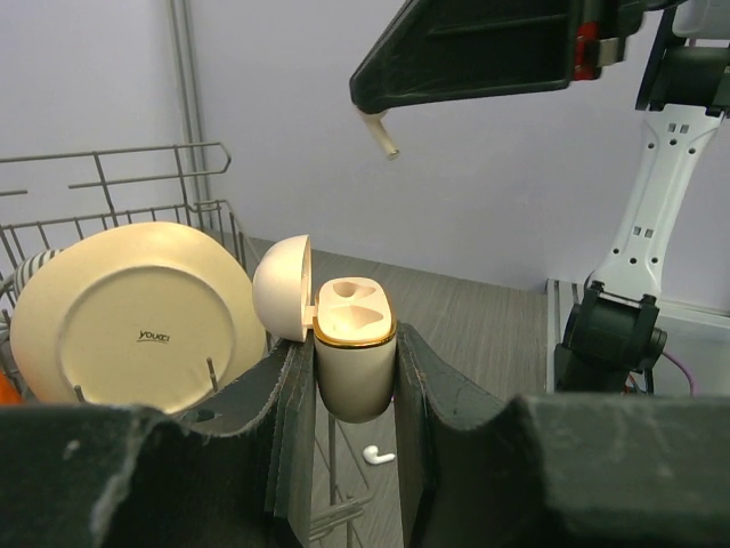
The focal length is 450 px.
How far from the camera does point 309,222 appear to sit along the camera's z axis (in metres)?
0.898

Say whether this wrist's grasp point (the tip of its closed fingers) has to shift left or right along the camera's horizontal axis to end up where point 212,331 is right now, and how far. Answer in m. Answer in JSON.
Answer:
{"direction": "left", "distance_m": 0.132}

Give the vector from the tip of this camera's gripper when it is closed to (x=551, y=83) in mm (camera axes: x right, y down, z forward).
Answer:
(73, -91, 18)

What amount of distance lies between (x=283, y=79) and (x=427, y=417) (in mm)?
833

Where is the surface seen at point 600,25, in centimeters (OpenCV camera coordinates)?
(8.6, -9.2, 16.2)

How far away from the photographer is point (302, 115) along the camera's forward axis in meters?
0.815

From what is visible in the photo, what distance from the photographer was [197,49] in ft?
2.729

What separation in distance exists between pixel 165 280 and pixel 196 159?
63.0cm

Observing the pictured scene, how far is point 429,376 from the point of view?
0.095 m

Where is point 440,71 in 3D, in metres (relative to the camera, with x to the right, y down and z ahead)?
(0.028, -0.078, 0.170)

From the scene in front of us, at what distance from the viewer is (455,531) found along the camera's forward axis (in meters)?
0.060

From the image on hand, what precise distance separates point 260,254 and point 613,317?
61.3 cm

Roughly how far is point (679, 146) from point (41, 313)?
565mm

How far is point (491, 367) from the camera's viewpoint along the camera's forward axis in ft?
1.903

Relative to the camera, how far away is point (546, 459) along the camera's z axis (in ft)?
0.107

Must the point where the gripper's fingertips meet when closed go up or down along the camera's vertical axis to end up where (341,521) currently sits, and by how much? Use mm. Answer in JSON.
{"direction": "down", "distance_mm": 106}

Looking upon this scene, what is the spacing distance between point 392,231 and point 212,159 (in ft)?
1.332

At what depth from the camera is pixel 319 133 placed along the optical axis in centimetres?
81.7

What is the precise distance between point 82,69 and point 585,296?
0.771 m

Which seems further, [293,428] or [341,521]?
[341,521]

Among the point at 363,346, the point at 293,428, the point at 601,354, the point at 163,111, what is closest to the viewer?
the point at 293,428

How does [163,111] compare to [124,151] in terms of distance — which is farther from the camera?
[163,111]

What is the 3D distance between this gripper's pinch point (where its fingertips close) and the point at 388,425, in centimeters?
36.2

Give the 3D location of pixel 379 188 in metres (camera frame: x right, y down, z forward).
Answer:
(0.024, -0.160, 0.819)

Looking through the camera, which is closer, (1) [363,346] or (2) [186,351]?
(1) [363,346]

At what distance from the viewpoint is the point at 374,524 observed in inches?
15.03

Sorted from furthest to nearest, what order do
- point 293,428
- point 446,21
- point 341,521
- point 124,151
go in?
point 124,151
point 341,521
point 446,21
point 293,428
